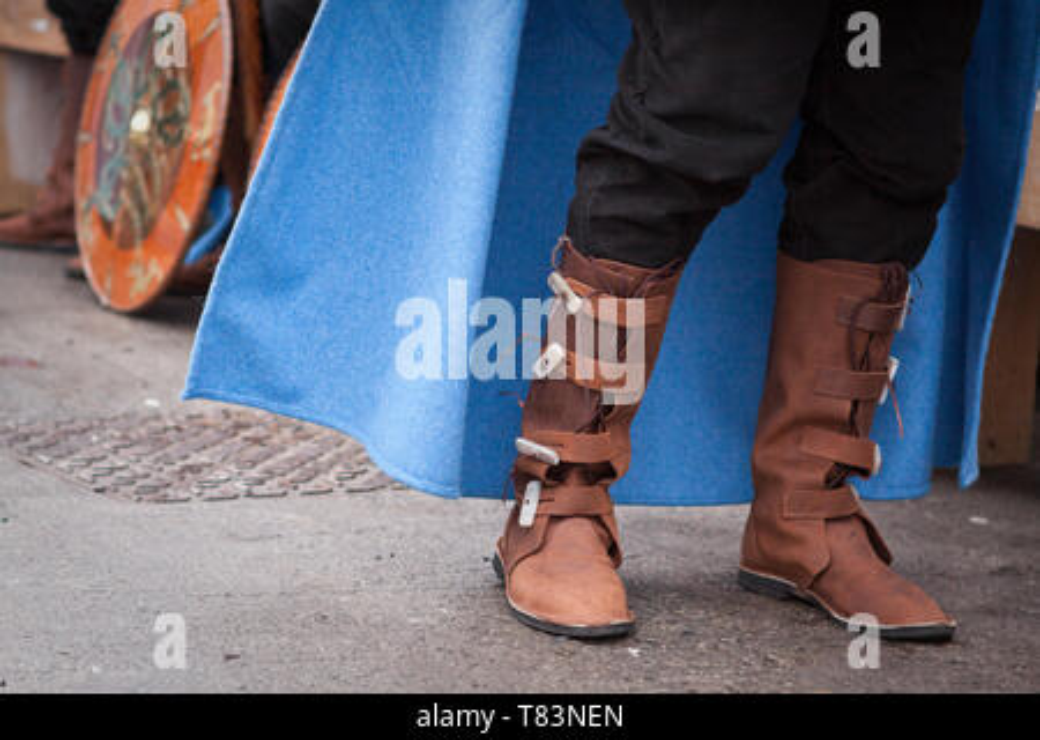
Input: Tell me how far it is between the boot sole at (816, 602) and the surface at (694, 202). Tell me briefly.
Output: Close to 0.45 meters.
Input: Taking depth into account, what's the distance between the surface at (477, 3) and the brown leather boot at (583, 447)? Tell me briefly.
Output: Around 0.42 meters, point to point.
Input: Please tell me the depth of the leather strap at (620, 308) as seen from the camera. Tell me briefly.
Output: The depth is 1.86 meters.
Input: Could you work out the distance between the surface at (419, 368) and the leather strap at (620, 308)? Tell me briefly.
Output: They're about 0.20 meters apart.
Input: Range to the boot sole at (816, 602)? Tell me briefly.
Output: It's roughly 2.01 meters from the lens.
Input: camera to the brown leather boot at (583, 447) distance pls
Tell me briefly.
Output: It's roughly 1.88 meters from the lens.
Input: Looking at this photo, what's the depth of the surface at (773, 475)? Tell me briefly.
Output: It's about 2.02 meters away.
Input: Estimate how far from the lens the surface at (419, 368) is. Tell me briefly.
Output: The surface at (419, 368) sits about 1.88 meters away.
